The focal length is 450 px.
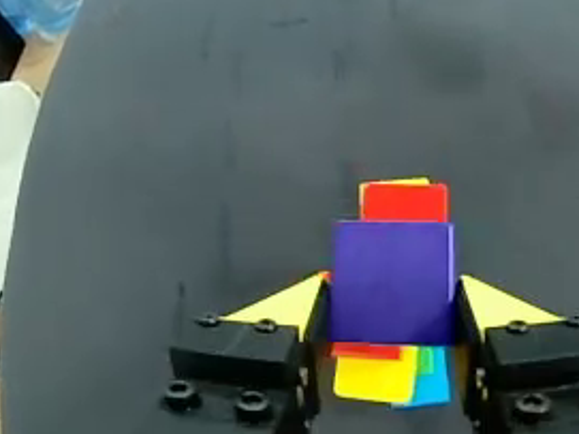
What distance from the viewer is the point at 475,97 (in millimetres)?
287

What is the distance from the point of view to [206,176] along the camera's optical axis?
1.056 feet

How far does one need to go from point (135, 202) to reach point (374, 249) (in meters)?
0.260

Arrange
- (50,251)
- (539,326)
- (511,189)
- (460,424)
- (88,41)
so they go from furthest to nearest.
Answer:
(88,41) → (50,251) → (511,189) → (460,424) → (539,326)

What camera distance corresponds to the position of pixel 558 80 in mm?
272

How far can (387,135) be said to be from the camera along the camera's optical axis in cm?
29.5

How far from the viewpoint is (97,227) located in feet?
1.095

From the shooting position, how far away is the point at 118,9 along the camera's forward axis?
0.416m

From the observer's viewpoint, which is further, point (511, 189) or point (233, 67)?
point (233, 67)

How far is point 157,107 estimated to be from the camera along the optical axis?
0.355m

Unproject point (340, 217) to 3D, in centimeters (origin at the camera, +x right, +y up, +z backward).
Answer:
(3.2, 0.0, -28.7)

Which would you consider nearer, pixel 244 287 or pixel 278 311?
pixel 278 311

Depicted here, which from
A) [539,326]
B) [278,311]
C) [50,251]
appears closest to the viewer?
[539,326]

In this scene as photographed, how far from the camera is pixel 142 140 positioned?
1.141 feet

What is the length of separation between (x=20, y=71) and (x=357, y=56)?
1.887 metres

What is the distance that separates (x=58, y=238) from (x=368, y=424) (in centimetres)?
26.9

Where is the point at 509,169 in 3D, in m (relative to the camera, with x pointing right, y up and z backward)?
(0.141, 0.027, -0.265)

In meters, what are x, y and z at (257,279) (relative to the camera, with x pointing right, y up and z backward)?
(-0.021, -0.040, -0.288)

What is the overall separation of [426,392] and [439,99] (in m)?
0.196

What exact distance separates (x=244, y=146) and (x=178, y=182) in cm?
5.7

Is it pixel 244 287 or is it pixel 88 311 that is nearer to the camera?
pixel 244 287

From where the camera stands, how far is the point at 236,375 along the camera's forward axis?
0.262 ft
